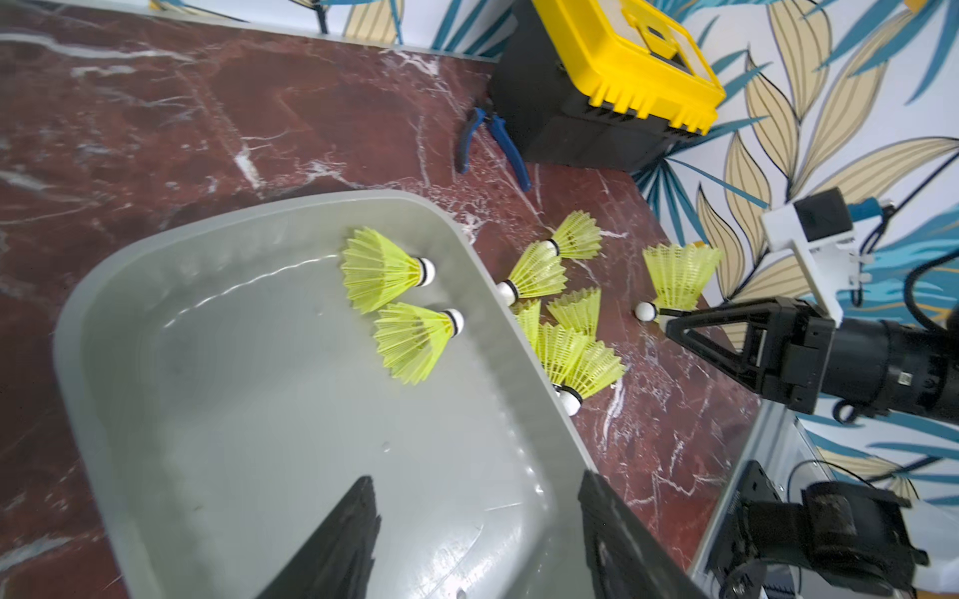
To tow the tray at (235, 400) further from the centre of the photo, which side of it should the rope be tied to, left or right?
left
Would the horizontal pixel coordinate of the centre be smaller than that of the tray at (235, 400)?
no
